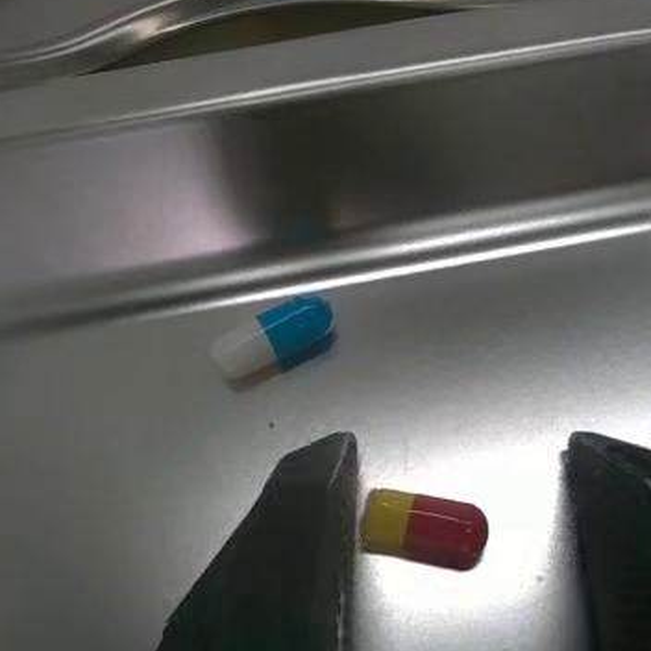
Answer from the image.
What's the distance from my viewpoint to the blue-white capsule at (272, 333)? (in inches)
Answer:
Looks like 4.3 in.
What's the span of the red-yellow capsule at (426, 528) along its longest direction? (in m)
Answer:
I make the red-yellow capsule at (426, 528) about 0.017 m.
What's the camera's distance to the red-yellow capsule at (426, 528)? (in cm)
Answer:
About 9.8 cm from the camera.
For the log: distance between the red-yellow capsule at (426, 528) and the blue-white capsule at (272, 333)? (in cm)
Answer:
They're about 3.7 cm apart.
